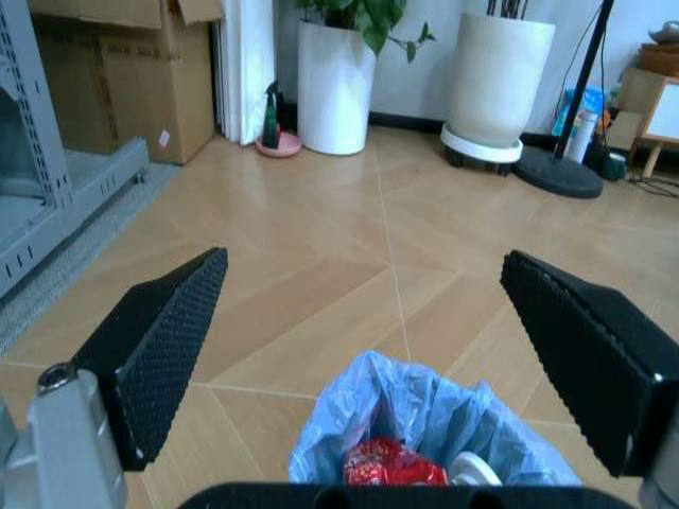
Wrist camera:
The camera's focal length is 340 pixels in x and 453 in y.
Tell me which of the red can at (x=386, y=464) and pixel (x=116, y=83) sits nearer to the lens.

the red can at (x=386, y=464)

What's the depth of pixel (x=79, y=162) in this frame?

about 125.8 cm

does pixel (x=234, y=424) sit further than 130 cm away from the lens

no

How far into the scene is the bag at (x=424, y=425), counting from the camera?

about 36.7 cm

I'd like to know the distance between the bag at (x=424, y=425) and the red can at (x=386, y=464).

about 6.2 cm

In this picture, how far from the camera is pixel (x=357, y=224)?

about 117.5 cm

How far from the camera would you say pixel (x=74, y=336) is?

about 71.1 cm

